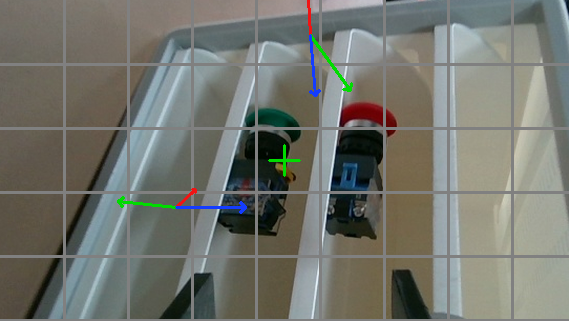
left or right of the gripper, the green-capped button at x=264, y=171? The answer is left.
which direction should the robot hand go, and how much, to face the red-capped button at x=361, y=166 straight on Shift it 2.9 cm to the right and 3.7 cm up.
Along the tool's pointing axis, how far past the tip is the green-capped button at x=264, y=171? 8.4 cm more.
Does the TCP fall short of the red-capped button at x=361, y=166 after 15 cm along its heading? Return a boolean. false
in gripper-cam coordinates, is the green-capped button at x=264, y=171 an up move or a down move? Go up.
